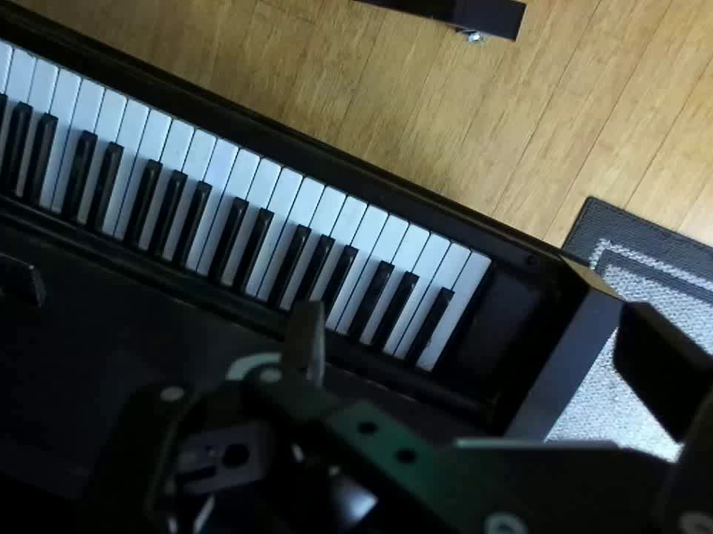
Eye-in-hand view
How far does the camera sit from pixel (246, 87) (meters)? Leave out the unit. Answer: 1.24
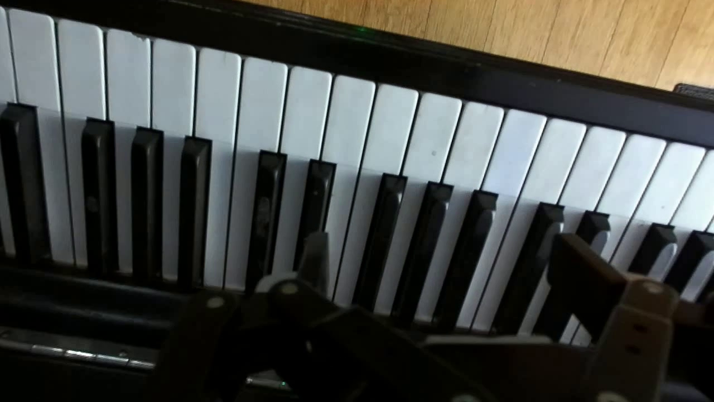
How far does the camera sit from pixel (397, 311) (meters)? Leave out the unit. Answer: 0.27
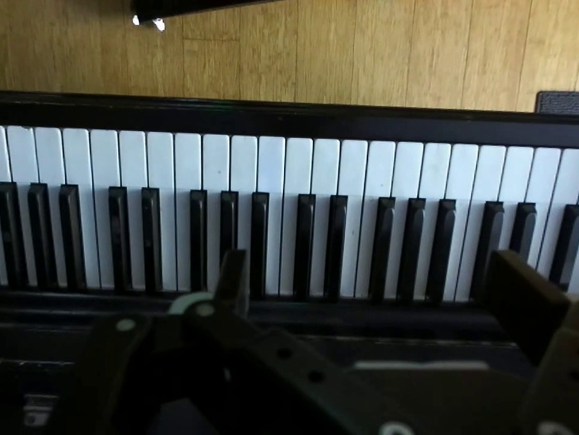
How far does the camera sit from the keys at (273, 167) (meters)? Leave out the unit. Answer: 0.38
